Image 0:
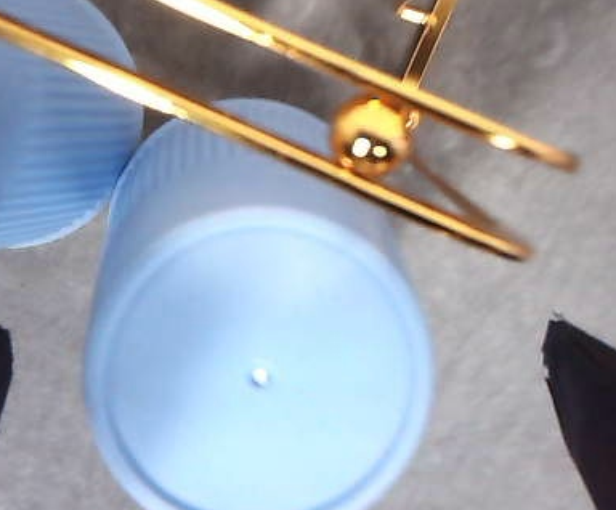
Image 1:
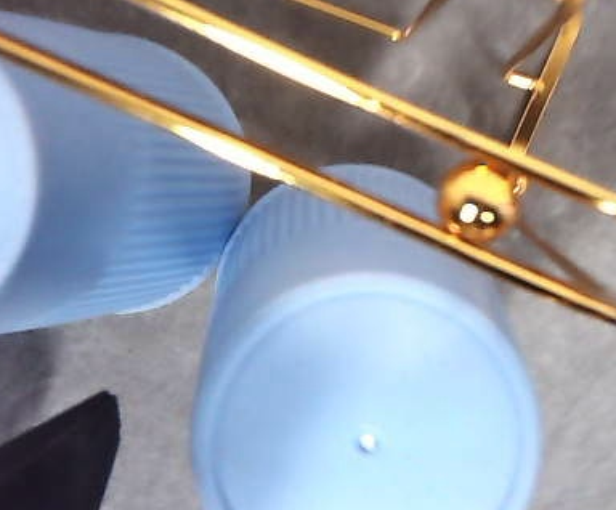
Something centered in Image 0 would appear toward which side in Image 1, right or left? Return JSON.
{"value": "right"}
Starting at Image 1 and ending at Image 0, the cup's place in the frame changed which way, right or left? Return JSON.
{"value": "left"}
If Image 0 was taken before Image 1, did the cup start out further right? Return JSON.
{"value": "no"}
